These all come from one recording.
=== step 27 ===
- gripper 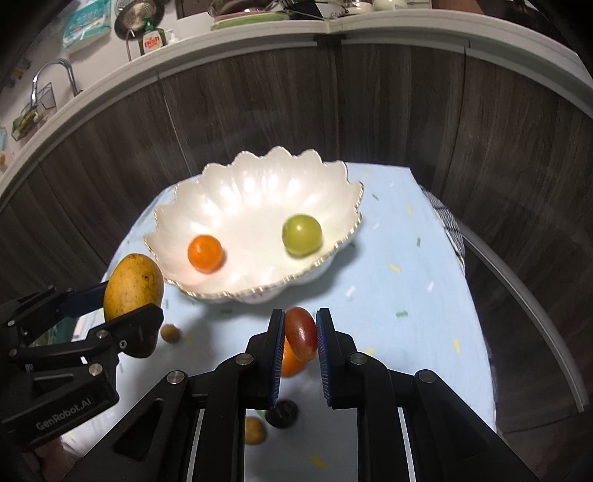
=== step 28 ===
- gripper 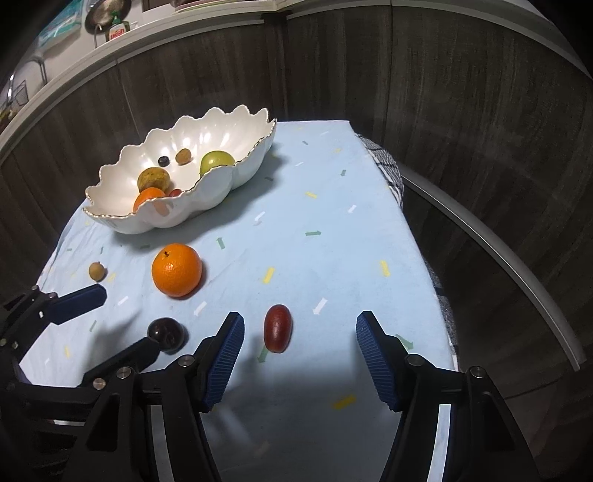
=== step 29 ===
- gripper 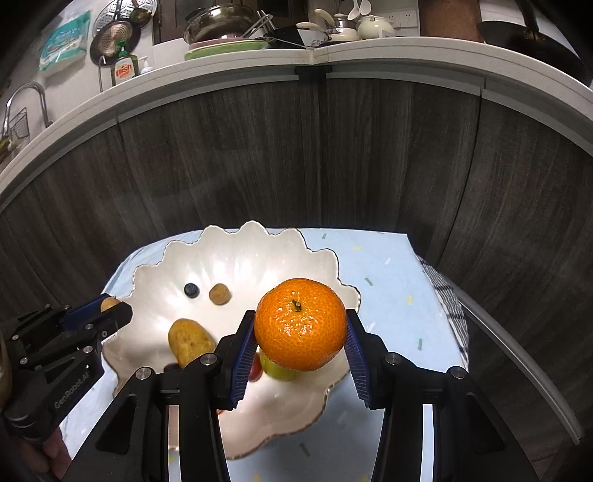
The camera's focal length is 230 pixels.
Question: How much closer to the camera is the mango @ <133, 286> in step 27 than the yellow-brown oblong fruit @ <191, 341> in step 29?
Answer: 8.7 cm

